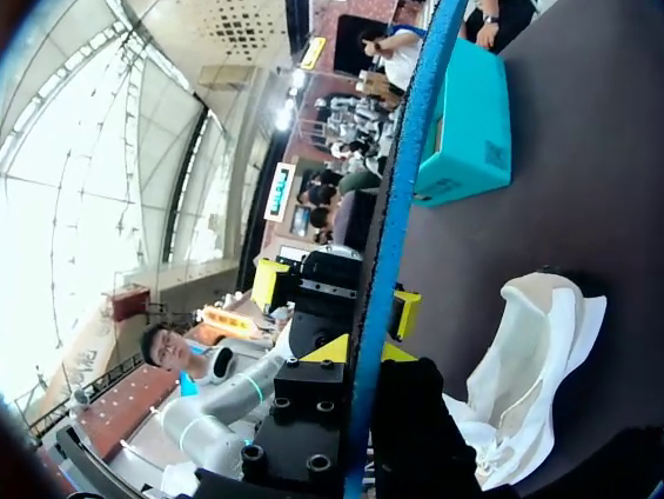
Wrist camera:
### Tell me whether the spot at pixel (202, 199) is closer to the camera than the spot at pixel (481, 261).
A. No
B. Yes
A.

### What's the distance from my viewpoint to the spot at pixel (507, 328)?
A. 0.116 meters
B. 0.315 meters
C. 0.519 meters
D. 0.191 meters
D.

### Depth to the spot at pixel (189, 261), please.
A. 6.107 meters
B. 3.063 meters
A.

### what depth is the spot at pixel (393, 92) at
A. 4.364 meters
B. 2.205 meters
A.

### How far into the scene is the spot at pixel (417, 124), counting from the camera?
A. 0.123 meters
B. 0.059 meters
B.

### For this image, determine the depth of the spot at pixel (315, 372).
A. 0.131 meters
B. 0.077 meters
B.

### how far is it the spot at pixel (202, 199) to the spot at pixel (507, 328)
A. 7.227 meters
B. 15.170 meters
A.

